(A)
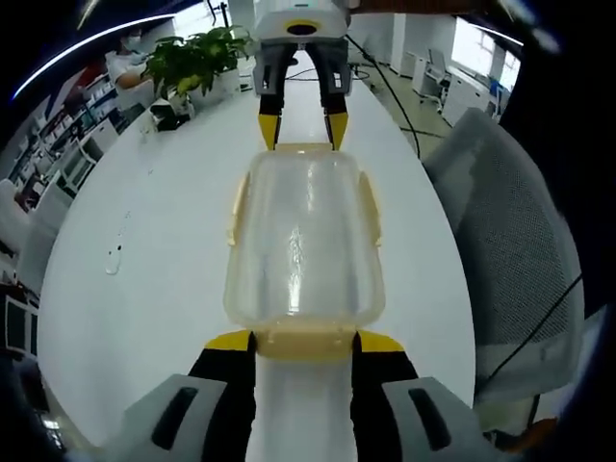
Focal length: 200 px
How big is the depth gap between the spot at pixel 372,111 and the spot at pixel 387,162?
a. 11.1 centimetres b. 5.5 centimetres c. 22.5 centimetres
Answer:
a
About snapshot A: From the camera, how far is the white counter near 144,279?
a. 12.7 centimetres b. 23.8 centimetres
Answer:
b
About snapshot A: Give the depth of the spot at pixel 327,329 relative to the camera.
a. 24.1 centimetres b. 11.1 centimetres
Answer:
b
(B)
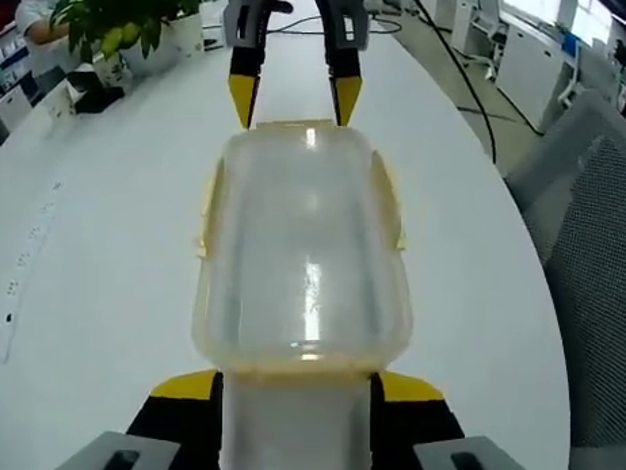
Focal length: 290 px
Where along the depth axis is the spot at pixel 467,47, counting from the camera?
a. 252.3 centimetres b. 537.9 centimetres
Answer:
a
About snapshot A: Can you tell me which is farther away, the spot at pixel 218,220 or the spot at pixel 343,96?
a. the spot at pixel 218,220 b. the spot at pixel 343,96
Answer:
a
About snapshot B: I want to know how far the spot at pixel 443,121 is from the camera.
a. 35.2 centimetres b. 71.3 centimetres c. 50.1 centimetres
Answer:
a
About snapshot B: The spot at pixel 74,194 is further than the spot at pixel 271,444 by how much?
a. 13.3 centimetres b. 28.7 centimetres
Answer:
a
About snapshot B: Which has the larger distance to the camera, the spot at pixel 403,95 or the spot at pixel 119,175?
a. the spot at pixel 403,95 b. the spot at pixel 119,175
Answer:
a
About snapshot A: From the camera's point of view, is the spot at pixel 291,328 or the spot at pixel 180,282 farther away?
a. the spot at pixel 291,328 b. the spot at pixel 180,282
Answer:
b
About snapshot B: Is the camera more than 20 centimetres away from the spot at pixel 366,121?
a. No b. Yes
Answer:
b
